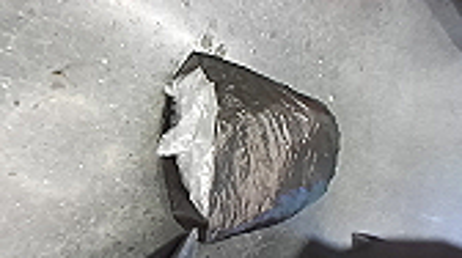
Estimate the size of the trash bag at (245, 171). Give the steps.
Actual size ≈ 27.3 cm
Edges: (237, 234), (258, 73)
Size in pixels = √((258 − 237)² + (234 − 73)²) = 162 px
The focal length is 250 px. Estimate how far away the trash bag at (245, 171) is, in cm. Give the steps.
Depth = focal length × actual size / size in pixels = 250 × 27.3 / 162 = 42.1 cm
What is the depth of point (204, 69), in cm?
42.2
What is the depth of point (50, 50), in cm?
42.8
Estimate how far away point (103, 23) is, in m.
0.465
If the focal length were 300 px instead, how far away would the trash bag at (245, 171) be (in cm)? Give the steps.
Depth = focal length × actual size / size in pixels = 300 × 27.3 / 162 = 50.6 cm
